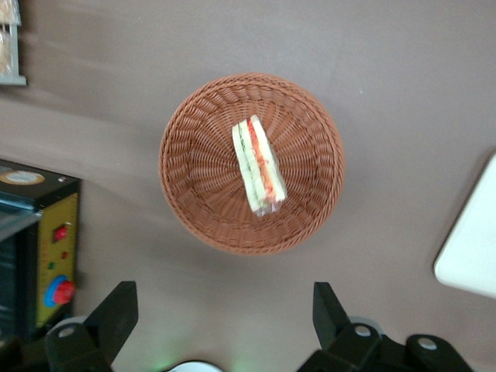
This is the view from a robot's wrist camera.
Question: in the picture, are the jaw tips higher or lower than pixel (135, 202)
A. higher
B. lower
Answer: B.

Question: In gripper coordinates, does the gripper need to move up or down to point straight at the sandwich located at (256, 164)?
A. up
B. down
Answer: A.

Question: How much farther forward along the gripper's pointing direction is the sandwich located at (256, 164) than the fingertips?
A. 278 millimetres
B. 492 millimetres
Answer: A.

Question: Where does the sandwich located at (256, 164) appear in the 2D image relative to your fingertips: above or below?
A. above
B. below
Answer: A.

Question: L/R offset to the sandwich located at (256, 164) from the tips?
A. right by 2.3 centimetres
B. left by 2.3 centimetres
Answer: A.

